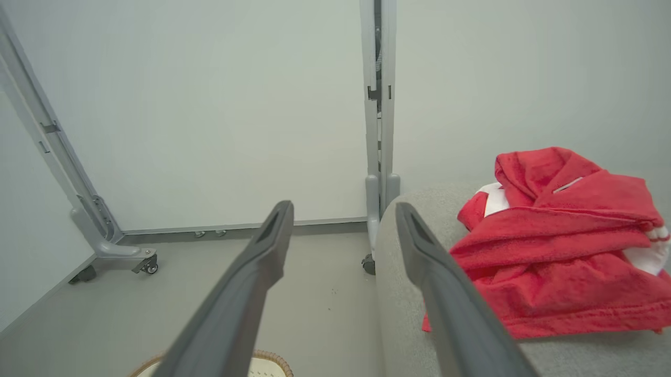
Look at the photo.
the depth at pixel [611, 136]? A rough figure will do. 0.72 m.
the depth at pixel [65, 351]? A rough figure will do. 0.62 m.
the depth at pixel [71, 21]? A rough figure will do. 0.64 m.
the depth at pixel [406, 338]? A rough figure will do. 0.30 m.
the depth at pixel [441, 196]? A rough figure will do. 0.45 m.
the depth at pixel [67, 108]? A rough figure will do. 0.75 m.
